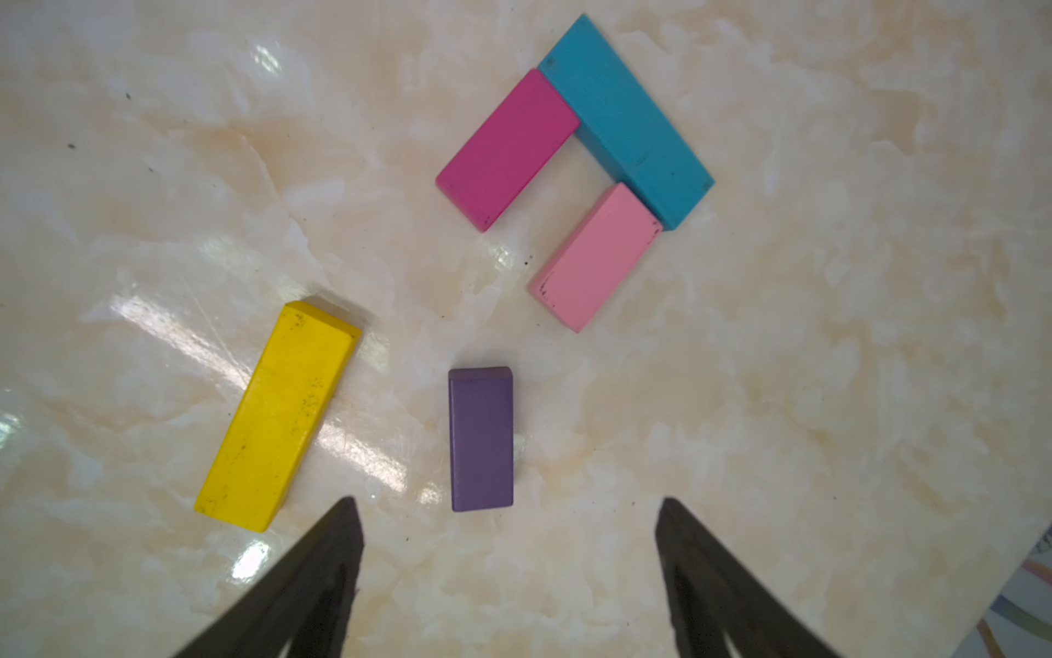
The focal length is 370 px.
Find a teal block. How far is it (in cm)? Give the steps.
Position in the image: (626, 131)
Edges: (556, 43), (688, 212)
Apparent size = sqrt((688 - 556)^2 + (212 - 43)^2) = 214 px
True size ≈ 9.0 cm
Depth = focal length * true size / apparent size = 370 * 9.0 / 214 = 15.6 cm
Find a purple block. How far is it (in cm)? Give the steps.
Position in the image: (480, 387)
Edges: (450, 439), (512, 438)
Apparent size = sqrt((512 - 450)^2 + (439 - 438)^2) = 62 px
True size ≈ 2.8 cm
Depth = focal length * true size / apparent size = 370 * 2.8 / 62 = 16.7 cm
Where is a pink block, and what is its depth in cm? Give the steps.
Position in the image: (531, 124)
Edges: (458, 207), (558, 93)
Apparent size = sqrt((558 - 458)^2 + (207 - 93)^2) = 152 px
True size ≈ 6.2 cm
Depth = focal length * true size / apparent size = 370 * 6.2 / 152 = 15.1 cm
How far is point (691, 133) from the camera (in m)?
0.183
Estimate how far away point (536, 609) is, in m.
0.201
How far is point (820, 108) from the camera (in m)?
0.193
